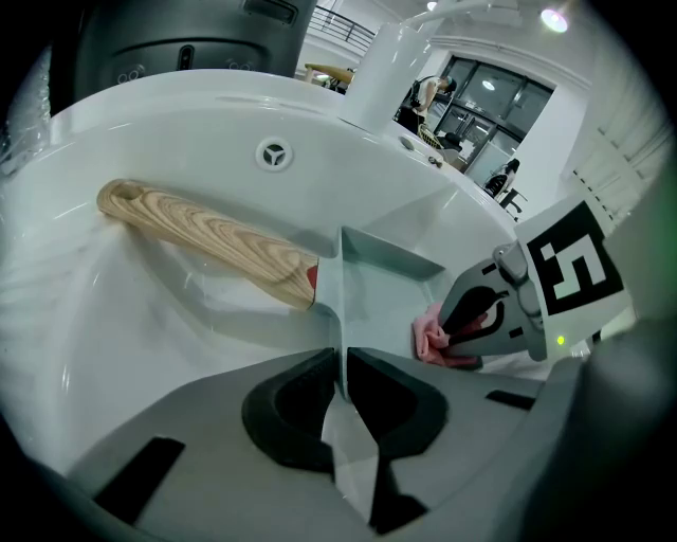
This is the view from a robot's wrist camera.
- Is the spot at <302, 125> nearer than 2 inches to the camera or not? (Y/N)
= N.
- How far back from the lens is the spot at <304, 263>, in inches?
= 4.1
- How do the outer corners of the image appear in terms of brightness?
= Very dark, with vignetting
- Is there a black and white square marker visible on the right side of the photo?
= Yes, a black and white square marker is visible on the right side.
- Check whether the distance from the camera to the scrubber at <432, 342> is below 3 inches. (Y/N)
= N.
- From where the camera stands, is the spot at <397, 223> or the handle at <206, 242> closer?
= handle at <206, 242>
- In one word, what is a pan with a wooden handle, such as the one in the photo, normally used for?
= Cooking
